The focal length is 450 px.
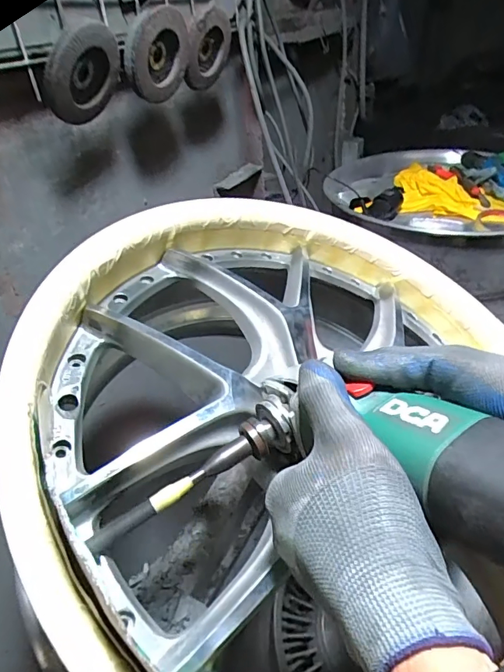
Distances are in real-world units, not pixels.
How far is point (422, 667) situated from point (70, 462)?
25.0 centimetres

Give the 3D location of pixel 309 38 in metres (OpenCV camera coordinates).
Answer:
(0.114, -0.590, 0.897)

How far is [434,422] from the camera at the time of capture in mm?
234

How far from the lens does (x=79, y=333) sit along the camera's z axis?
0.387 metres

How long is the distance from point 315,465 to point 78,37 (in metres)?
0.427

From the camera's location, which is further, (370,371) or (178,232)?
(178,232)

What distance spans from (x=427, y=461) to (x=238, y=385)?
0.566 ft

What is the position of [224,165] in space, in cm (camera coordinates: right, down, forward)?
(-4.7, -29.0, 77.1)

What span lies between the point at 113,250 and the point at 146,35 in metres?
0.245

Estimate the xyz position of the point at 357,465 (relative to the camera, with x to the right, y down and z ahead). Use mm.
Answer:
(50, 61, 214)

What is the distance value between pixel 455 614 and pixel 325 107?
1241 mm

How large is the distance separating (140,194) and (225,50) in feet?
0.716

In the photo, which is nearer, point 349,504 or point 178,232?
point 349,504

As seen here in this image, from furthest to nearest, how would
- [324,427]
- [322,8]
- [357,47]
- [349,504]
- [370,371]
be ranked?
1. [357,47]
2. [322,8]
3. [370,371]
4. [324,427]
5. [349,504]

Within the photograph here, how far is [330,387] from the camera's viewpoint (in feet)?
0.860

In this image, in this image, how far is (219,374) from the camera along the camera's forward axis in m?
0.362

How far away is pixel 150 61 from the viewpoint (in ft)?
1.644

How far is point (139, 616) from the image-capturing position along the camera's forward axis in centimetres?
27.6

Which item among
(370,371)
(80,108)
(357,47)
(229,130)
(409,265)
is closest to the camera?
(370,371)

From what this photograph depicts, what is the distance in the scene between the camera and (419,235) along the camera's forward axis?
30.88 inches

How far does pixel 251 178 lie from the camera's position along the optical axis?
79.6 centimetres

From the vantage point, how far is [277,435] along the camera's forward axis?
331 millimetres

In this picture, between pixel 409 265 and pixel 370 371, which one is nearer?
pixel 370 371
